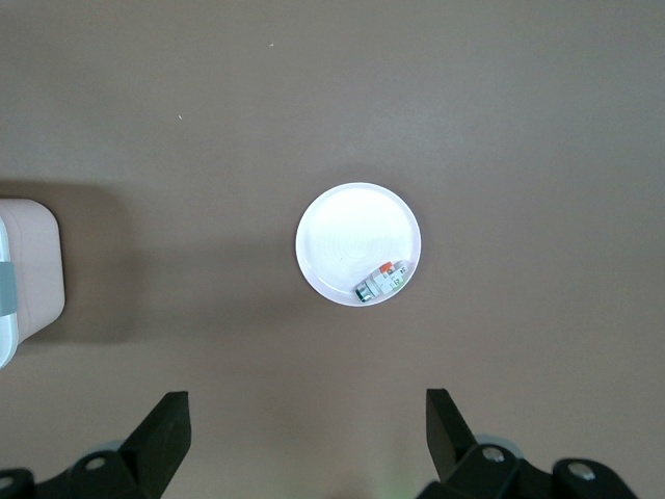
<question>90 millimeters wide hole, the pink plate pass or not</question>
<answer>No.</answer>
